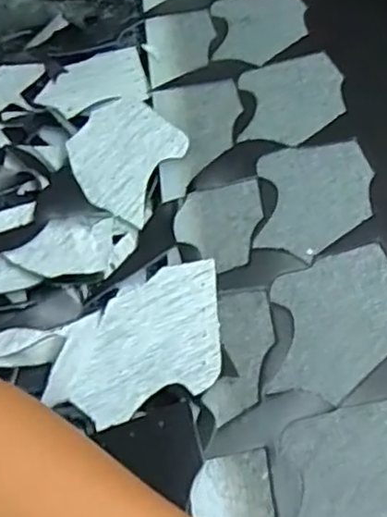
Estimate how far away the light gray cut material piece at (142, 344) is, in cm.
44.2
